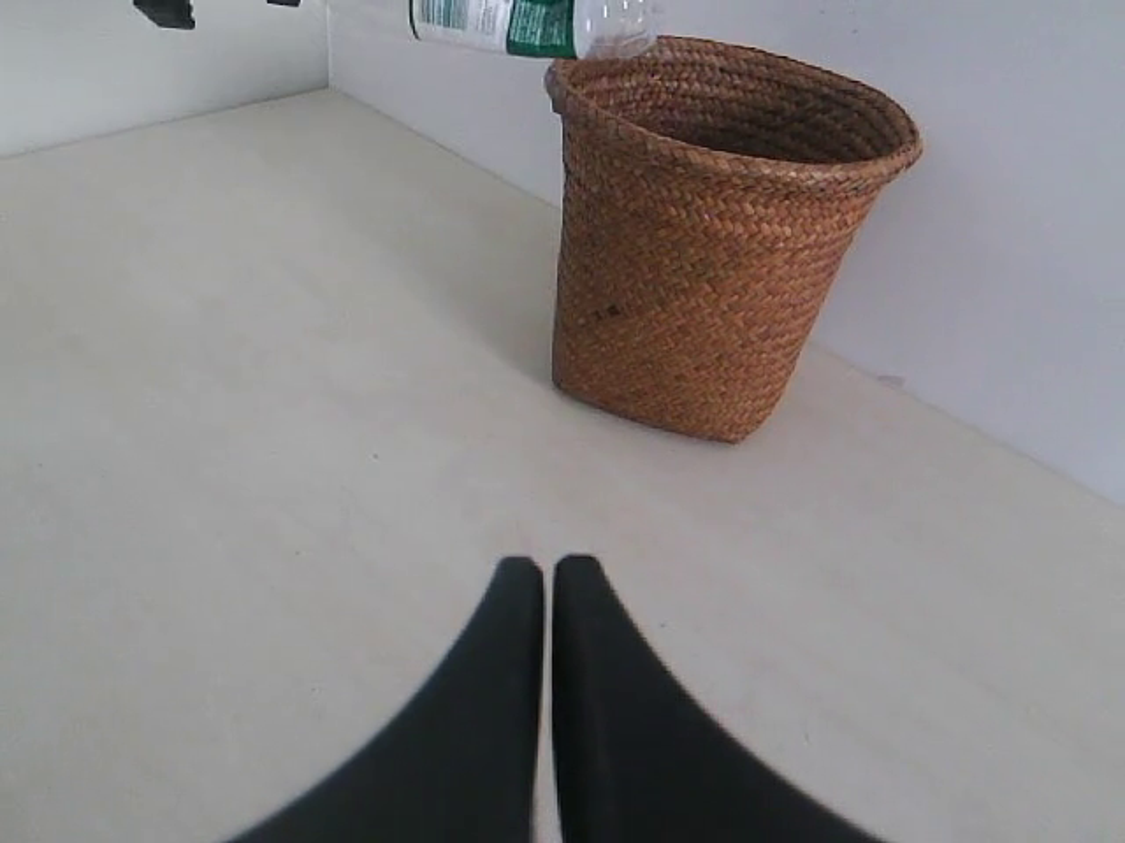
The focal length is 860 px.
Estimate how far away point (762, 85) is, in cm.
68.9
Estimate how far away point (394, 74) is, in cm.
103.7
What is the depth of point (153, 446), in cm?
60.2
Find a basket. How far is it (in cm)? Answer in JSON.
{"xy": [704, 264], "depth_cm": 55.5}
